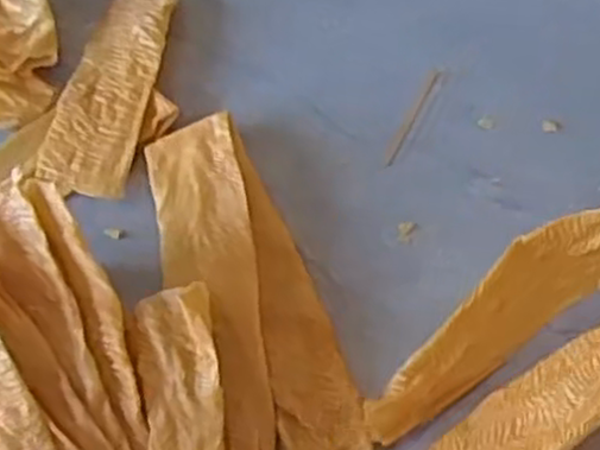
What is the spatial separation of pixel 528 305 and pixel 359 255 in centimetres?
14.1

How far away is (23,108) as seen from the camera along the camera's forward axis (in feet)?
2.631

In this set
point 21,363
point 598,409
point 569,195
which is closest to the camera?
point 598,409

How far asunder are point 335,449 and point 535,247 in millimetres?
200

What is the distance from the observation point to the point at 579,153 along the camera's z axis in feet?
2.375

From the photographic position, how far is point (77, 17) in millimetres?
864

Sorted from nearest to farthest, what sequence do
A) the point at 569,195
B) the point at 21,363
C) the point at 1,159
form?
the point at 21,363
the point at 569,195
the point at 1,159

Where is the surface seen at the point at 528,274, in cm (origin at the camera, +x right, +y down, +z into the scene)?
(16.2, 3.5, 61.4)

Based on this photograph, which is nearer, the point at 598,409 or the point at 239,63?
the point at 598,409

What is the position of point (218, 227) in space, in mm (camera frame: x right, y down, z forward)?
(-63, 3, 694)

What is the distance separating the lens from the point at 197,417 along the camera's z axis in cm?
59.1

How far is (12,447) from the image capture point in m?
0.583

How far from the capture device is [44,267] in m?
0.620

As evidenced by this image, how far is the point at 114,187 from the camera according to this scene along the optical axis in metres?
0.736

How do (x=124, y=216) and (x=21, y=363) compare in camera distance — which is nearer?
(x=21, y=363)

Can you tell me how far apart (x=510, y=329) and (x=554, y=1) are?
34.5 cm

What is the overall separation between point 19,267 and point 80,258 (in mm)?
47

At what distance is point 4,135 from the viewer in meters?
0.796

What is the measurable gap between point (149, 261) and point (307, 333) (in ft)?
0.508

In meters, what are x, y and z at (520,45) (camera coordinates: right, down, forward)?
(0.196, -0.158, 0.783)

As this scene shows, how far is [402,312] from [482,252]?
0.272 feet

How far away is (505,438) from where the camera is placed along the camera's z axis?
1.864ft

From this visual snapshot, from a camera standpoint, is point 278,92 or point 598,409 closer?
point 598,409
